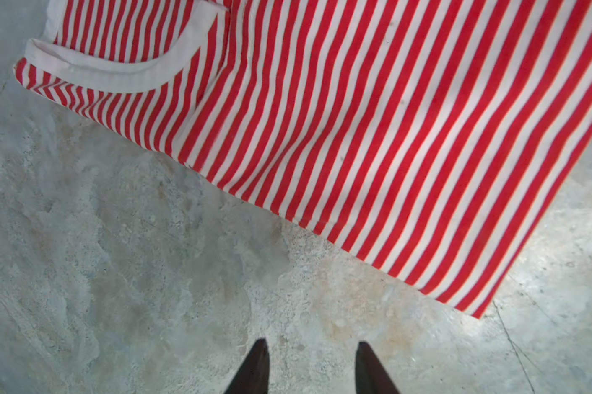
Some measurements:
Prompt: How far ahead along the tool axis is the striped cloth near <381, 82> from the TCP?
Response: 10.6cm.

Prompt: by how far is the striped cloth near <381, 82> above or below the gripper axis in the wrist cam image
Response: Up 6.7cm.

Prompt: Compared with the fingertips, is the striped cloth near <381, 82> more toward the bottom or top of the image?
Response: Top.

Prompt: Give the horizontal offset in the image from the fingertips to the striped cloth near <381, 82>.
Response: Right 4.2cm.

